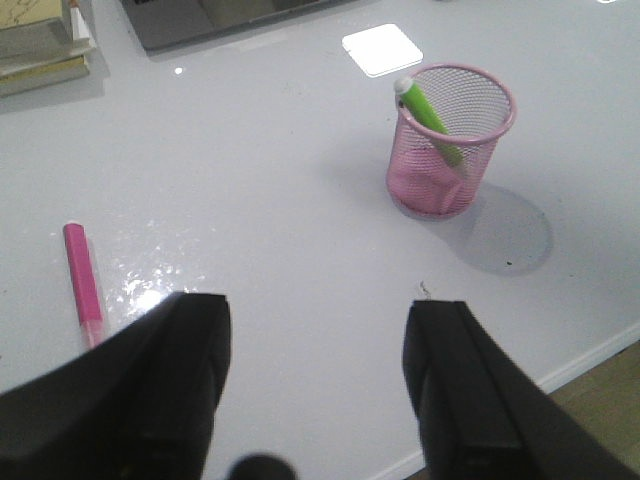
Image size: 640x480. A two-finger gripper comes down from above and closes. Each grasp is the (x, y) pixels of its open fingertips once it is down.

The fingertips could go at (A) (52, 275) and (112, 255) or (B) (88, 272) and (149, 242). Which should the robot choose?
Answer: A

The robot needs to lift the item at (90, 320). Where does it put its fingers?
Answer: [[61, 291], [111, 273]]

